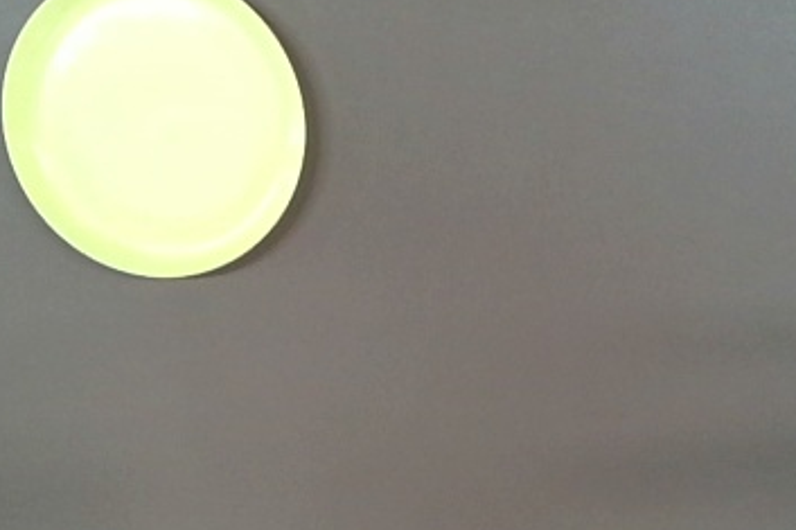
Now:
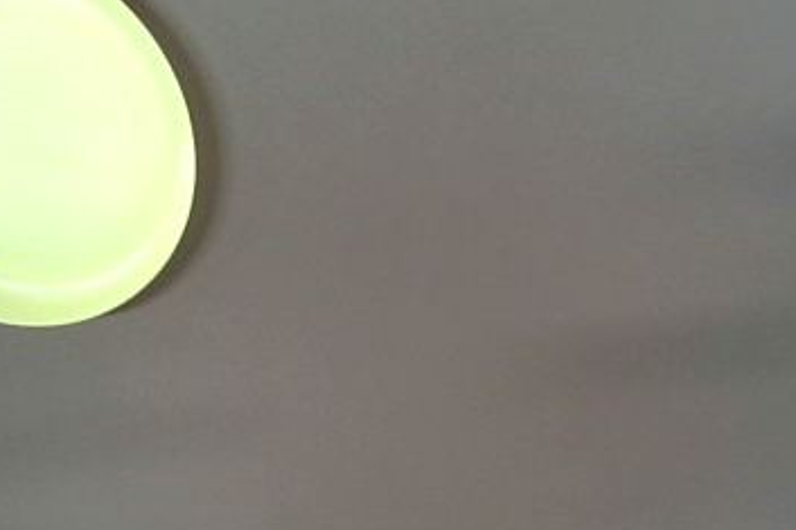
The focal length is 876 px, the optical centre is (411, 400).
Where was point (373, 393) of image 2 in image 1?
[421, 360]
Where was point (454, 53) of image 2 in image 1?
[512, 86]
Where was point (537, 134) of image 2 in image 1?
[572, 154]
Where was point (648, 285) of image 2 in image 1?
[652, 284]
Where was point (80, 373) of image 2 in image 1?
[177, 325]
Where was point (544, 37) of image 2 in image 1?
[582, 79]
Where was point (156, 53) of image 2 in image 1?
[284, 64]
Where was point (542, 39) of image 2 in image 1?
[580, 81]
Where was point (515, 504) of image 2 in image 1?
[531, 468]
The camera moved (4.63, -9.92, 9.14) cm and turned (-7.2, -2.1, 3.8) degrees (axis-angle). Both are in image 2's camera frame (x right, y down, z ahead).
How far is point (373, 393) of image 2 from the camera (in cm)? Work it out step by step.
In image 1: (421, 360)
Lens distortion: small
Corrected for the turn = (421, 360) rotated by (7.2, 2.1, -3.8) degrees = (447, 247)
Disparity in y = 247 - 393 = -146 px
Pixels from centre = 247 - 400 = -153 px
Depth = (focal length * move down - pixels from centre * move ahead) / disparity = (876 * (-9.92) - (-153) * 9.14) / (-146) = (-8689.92 - (-1398.42)) / (-146) = -7291.5 / (-146) = 49.9 cm
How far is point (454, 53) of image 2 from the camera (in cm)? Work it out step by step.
In image 1: (512, 86)
Lens distortion: small
Corrected for the turn = (512, 86) rotated by (7.2, 2.1, -3.8) degrees = (525, -54)
Disparity in y = -54 - 53 = -107 px
Pixels from centre = -54 - 400 = -454 px
Depth = (focal length * move down - pixels from centre * move ahead) / disparity = (876 * (-9.92) - (-454) * 9.14) / (-107) = (-8689.92 - (-4149.56)) / (-107) = -4540.36 / (-107) = 42.4 cm
